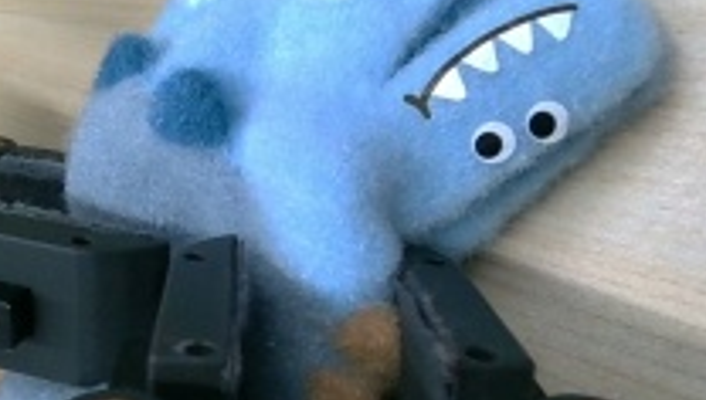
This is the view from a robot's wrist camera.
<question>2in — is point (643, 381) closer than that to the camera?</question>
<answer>Nope</answer>
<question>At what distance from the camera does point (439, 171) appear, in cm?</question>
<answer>The camera is 10.7cm from point (439, 171).</answer>
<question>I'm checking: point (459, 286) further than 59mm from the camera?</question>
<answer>Yep</answer>
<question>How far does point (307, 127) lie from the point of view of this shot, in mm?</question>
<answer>Point (307, 127) sits about 111mm away.</answer>
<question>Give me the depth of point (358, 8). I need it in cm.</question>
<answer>11.5cm, roughly.</answer>
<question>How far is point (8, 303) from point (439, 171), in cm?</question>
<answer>6.4cm</answer>
